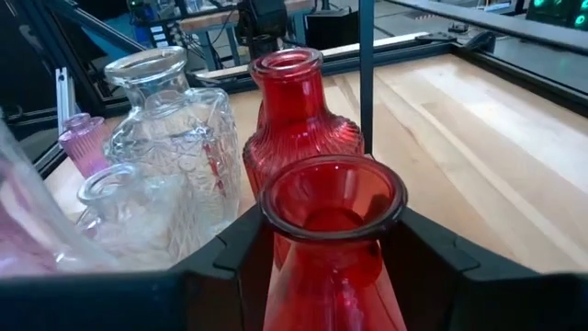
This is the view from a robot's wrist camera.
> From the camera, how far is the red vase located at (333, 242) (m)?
The depth is 0.078 m.
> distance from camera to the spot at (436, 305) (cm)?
Depth: 6.8 cm.
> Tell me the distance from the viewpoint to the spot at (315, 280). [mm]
Roughly 91 mm from the viewpoint.
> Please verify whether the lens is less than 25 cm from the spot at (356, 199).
Yes.
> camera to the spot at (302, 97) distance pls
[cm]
Roughly 13.2 cm from the viewpoint.
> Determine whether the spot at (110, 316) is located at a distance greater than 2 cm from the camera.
Yes.
